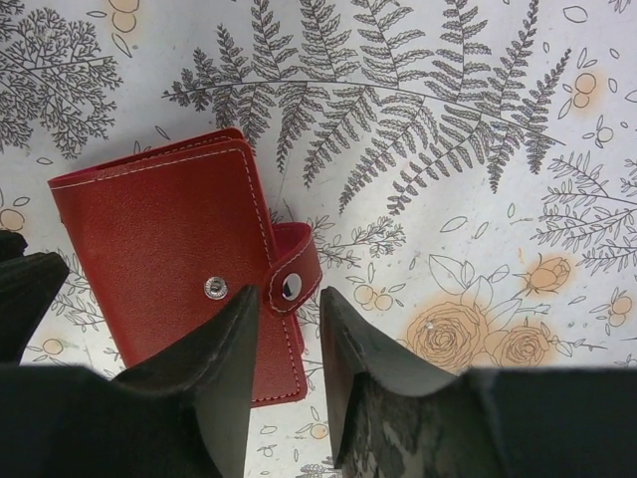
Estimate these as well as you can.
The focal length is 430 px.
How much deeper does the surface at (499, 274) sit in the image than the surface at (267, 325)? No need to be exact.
~4 cm
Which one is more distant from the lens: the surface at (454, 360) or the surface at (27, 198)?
the surface at (454, 360)
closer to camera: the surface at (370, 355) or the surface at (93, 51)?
the surface at (370, 355)
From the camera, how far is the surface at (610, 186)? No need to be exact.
~20 cm
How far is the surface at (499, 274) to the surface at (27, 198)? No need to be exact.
~20 cm
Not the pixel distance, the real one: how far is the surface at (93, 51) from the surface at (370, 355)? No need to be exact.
~14 cm
